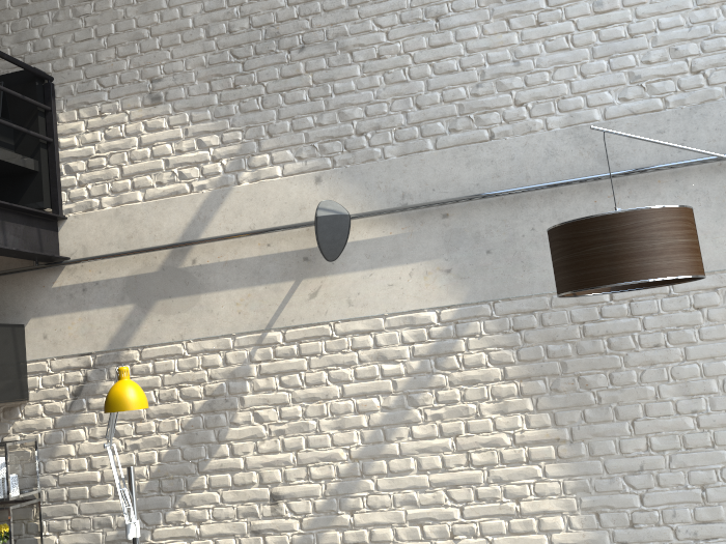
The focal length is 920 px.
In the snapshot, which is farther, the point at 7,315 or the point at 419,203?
the point at 7,315

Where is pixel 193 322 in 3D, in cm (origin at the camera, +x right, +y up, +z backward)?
(-90, -27, -485)

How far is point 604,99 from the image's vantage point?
4445mm

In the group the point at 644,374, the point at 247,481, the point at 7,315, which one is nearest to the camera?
the point at 644,374

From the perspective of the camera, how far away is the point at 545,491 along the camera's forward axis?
4376 mm

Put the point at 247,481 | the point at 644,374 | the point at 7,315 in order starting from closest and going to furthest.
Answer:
the point at 644,374 → the point at 247,481 → the point at 7,315

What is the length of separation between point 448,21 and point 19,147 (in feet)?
8.14

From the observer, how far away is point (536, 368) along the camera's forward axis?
4.43 metres

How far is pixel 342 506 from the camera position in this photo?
4.60 meters

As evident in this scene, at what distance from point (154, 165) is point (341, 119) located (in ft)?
3.56

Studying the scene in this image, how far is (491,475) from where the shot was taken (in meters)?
4.44

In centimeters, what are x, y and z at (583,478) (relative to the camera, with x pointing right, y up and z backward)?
(101, -95, -435)

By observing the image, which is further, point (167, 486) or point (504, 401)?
point (167, 486)

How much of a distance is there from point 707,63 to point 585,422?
1.77 metres

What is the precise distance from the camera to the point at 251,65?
16.0 ft

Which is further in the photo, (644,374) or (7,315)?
(7,315)

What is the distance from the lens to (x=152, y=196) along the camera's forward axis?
496 centimetres

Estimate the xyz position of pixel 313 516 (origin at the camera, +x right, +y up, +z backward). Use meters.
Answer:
(-0.25, -1.21, -4.63)

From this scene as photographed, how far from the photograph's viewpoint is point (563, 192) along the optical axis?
446 cm

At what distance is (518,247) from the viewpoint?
14.7 feet

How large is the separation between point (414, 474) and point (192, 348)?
1.32m

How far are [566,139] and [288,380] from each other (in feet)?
6.01

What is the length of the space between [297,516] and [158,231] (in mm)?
1663
